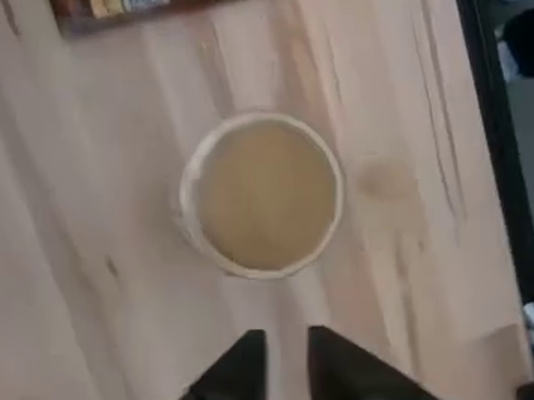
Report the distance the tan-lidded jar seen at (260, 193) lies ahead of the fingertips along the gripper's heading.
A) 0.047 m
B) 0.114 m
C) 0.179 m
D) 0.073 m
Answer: D)
